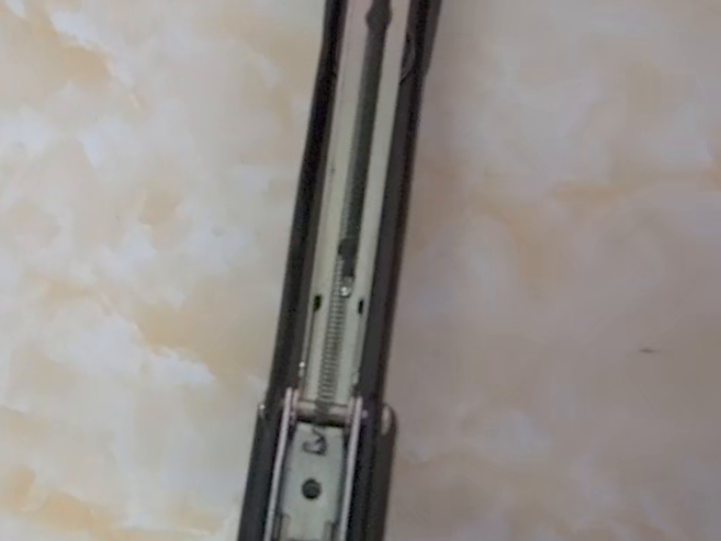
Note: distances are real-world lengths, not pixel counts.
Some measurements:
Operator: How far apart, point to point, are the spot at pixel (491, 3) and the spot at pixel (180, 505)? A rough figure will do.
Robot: Approx. 14 cm.
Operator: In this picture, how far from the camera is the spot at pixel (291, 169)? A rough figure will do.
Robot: Approx. 19 cm.
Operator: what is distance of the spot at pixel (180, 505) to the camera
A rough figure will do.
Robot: Approx. 17 cm.
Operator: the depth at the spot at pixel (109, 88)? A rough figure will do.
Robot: Approx. 20 cm.
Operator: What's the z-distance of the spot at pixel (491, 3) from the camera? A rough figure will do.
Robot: Approx. 20 cm.
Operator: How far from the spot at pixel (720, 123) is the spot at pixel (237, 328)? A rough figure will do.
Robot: Approx. 11 cm.
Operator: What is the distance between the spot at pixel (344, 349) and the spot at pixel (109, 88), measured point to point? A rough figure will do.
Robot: Approx. 10 cm.
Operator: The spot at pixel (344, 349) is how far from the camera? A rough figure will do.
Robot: Approx. 16 cm.
